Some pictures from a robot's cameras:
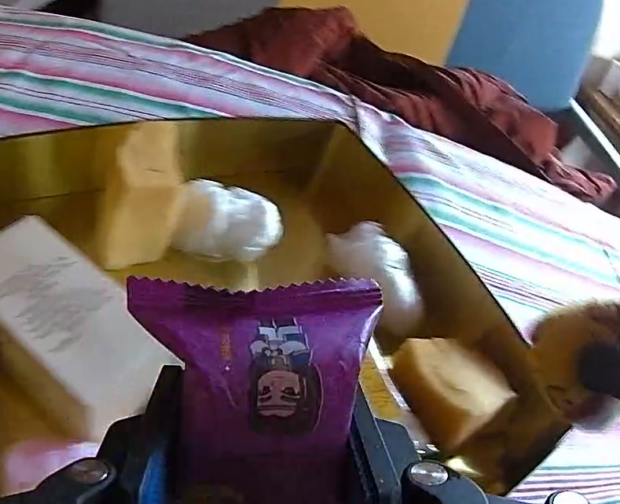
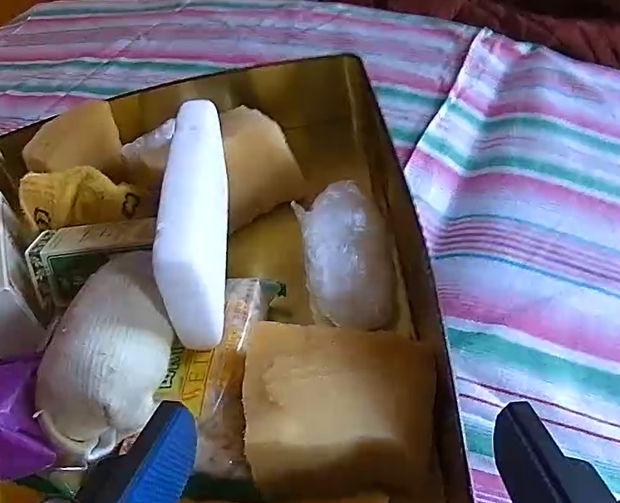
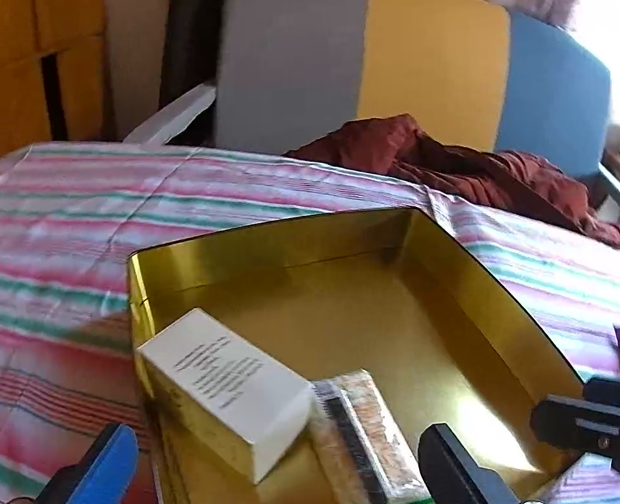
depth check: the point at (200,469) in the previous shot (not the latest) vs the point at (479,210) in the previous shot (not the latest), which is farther point at (479,210) in the previous shot (not the latest)
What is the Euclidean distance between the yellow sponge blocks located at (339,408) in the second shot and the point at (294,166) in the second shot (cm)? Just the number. 15.1
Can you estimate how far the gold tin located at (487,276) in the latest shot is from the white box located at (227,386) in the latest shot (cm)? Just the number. 22.7
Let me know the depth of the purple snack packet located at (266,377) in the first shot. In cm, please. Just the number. 9.2
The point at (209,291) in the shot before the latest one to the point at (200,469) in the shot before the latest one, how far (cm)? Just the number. 6.6
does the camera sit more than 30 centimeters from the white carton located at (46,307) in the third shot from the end No.
